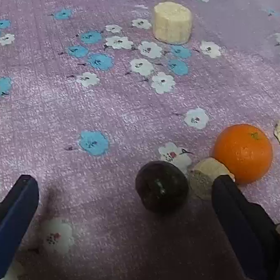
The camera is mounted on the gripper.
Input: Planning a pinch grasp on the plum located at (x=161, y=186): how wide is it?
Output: 2.5 cm
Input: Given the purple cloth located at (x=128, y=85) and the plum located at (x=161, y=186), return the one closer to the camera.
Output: The plum
